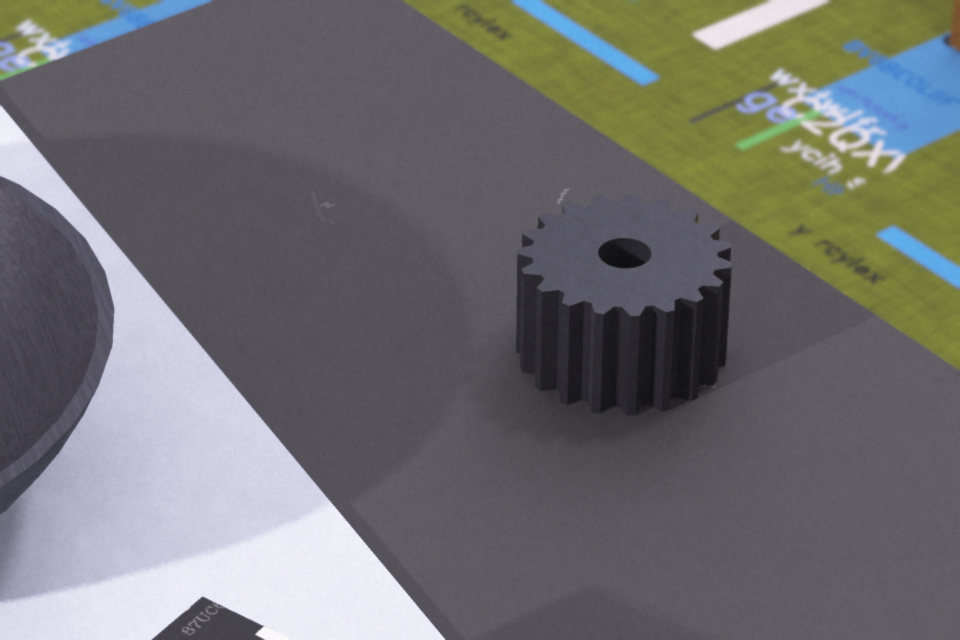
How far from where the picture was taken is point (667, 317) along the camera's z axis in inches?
24.52

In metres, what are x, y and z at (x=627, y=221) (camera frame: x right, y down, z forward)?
(0.029, -0.019, 0.647)

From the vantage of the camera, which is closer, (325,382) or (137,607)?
(137,607)

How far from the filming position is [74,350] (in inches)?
23.83

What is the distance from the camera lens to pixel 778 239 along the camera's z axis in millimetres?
2105

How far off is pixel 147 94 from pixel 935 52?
161.8cm

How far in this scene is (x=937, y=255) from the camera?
82.32 inches

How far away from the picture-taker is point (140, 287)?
0.666 metres

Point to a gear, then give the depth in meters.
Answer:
[623, 303], 0.624 meters

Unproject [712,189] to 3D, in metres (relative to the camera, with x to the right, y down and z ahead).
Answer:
(0.153, -0.086, 2.152)

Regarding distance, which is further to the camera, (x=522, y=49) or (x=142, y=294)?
(x=522, y=49)

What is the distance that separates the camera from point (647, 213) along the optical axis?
2.130 ft

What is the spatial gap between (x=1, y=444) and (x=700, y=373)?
0.448 ft

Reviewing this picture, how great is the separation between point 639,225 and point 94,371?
121mm

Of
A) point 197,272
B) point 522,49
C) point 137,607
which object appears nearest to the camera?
point 137,607

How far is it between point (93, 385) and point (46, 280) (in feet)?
0.156

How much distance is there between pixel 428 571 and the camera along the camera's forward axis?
23.50 inches

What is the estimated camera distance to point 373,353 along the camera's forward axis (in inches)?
25.63
